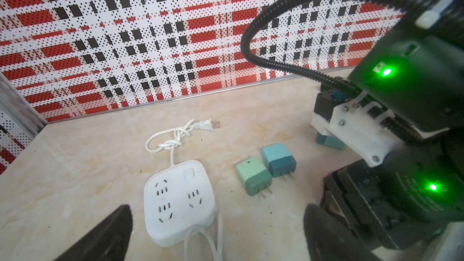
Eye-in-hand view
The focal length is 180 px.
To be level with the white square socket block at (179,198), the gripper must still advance 11.4 cm.
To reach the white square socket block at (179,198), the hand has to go left.
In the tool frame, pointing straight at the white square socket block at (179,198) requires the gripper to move down.
